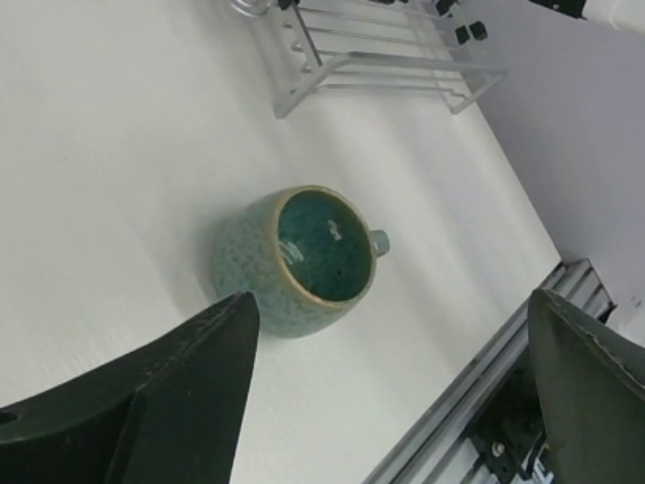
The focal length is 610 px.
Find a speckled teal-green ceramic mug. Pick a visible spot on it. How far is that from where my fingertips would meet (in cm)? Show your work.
Where the fingertips would meet: at (390, 306), depth ≈ 14.9 cm
Speckled teal-green ceramic mug: at (301, 249), depth ≈ 47.7 cm
Ahead = object depth - fingertip depth = 47.7 - 14.9 = 32.8 cm
Right of the fingertips ≈ -6.8 cm
Down from the fingertips ≈ -0.2 cm
Distance = √(ahead² + right² + down²) = √(32.8² + (-6.8)² + (-0.2)²) = 33.5 cm
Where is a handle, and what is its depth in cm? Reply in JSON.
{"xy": [380, 238], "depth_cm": 49.2}
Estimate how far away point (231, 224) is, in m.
0.431
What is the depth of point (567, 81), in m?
0.808
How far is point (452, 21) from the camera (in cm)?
78.6
